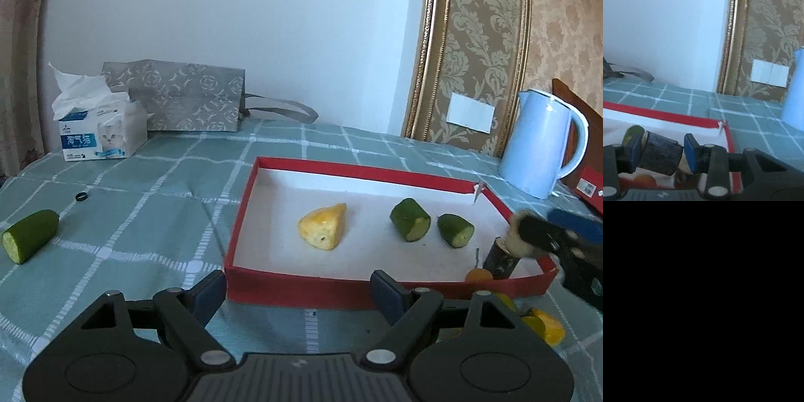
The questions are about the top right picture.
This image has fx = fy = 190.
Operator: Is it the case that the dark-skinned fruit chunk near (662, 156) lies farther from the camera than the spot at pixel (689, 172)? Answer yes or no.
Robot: No.
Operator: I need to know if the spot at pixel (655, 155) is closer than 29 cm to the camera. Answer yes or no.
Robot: Yes.
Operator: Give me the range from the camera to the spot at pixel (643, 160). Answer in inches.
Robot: 5.0 in.
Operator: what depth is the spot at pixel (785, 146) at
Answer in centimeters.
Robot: 38.4 cm.
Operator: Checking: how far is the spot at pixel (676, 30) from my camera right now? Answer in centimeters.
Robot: 76.9 cm.
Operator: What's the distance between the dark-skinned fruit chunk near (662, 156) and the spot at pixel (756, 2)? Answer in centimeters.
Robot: 73.1 cm.
